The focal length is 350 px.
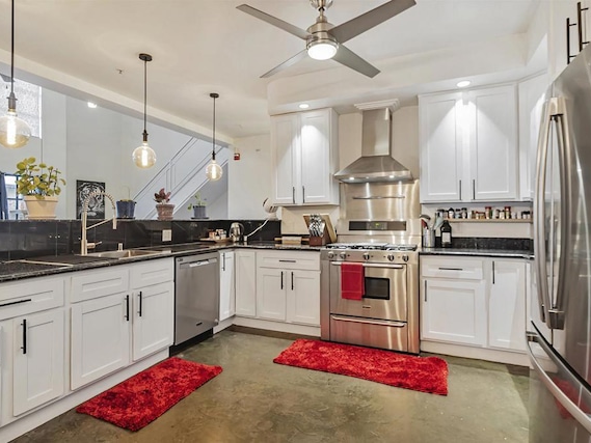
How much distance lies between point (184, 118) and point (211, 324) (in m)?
3.04

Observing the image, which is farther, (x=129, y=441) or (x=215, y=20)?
(x=215, y=20)

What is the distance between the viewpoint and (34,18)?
2.52 m

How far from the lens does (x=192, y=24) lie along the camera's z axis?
8.77 feet

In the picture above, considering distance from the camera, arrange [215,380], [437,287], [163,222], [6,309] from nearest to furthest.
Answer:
[6,309] < [215,380] < [437,287] < [163,222]

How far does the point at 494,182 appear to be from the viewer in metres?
3.38

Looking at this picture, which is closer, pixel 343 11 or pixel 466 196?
pixel 343 11

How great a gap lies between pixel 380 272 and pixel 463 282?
0.71 metres

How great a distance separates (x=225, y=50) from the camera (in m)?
3.10

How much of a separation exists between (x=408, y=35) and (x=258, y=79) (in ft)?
5.17

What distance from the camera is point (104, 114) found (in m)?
8.38

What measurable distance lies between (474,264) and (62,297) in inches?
124

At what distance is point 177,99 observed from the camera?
429cm

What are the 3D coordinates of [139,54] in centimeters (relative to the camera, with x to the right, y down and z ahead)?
(-140, -150, 312)

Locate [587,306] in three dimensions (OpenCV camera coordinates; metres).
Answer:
(0.96, 0.28, 1.18)

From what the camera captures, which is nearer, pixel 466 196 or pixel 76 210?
pixel 466 196

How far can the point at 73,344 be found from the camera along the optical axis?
222 centimetres

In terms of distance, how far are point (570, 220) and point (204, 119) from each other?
187 inches

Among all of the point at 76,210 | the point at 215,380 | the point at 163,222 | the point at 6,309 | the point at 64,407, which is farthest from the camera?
the point at 76,210

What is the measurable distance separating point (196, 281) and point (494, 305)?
2.70m

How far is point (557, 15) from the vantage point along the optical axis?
195 centimetres

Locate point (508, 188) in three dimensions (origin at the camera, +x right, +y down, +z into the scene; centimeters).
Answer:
(198, -31, 333)

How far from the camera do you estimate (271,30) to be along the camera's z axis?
9.14 ft
